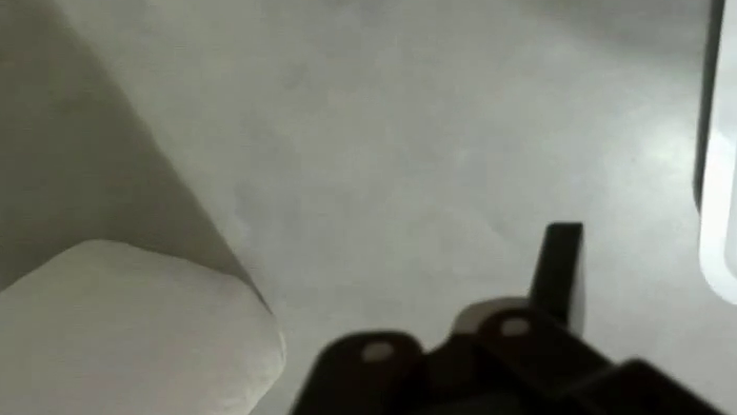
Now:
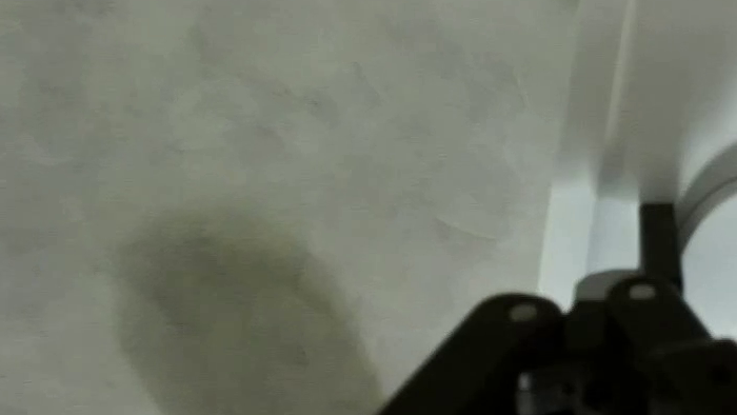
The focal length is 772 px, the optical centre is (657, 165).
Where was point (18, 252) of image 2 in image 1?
out of view
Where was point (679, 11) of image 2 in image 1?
out of view
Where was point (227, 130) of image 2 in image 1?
out of view
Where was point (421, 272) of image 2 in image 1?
out of view
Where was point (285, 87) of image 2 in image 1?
out of view
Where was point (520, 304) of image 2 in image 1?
on the gripper
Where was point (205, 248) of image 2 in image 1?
out of view
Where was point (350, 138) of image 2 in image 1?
out of view
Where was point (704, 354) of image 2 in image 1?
on the gripper
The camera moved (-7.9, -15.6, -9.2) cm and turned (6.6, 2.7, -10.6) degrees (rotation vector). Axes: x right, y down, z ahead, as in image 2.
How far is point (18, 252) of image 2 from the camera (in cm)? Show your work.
In image 1: out of view, so can't triangulate
Depth ~ 37.9 cm
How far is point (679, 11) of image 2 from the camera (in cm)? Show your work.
In image 1: out of view, so can't triangulate
Depth ~ 17.2 cm
